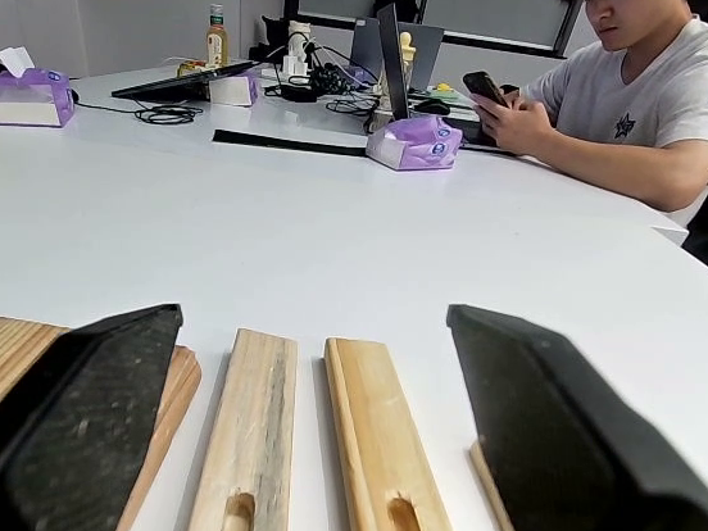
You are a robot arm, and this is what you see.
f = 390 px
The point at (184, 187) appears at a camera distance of 43 cm.
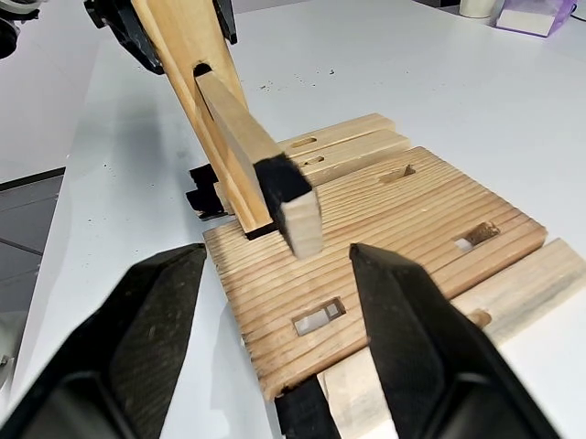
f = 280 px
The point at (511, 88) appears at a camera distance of 37 cm.
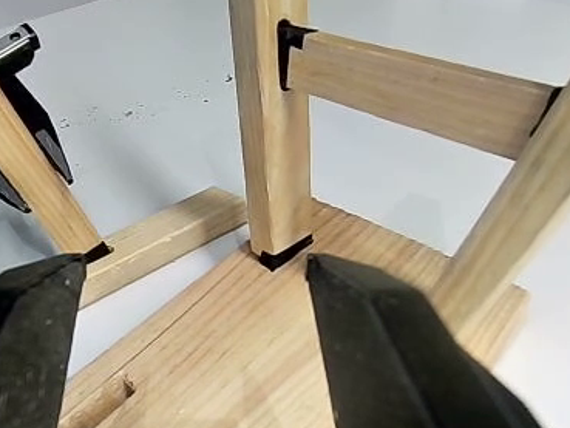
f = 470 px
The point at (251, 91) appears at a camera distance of 22 cm.
